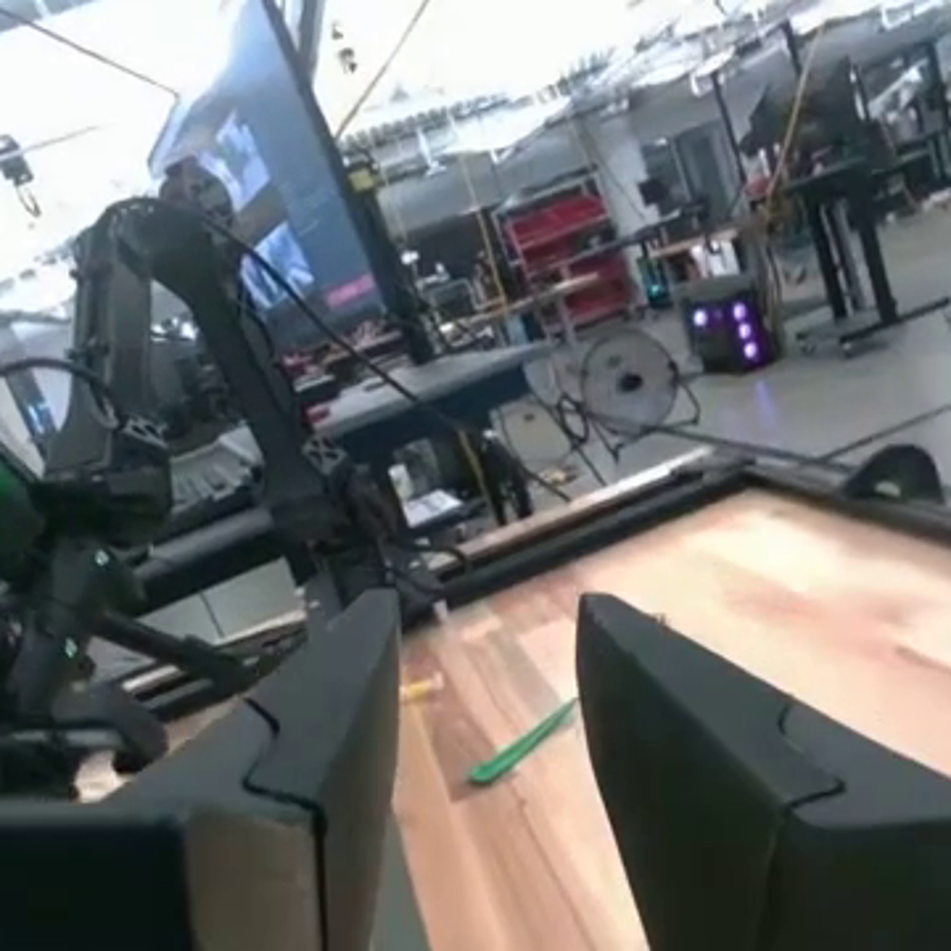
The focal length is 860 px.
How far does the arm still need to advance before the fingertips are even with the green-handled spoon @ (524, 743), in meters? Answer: 0.326 meters
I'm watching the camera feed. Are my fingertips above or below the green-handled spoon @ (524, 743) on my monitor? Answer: above
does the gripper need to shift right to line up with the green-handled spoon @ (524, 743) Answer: yes
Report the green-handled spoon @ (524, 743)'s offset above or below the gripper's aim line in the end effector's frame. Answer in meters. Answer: 0.268 meters down
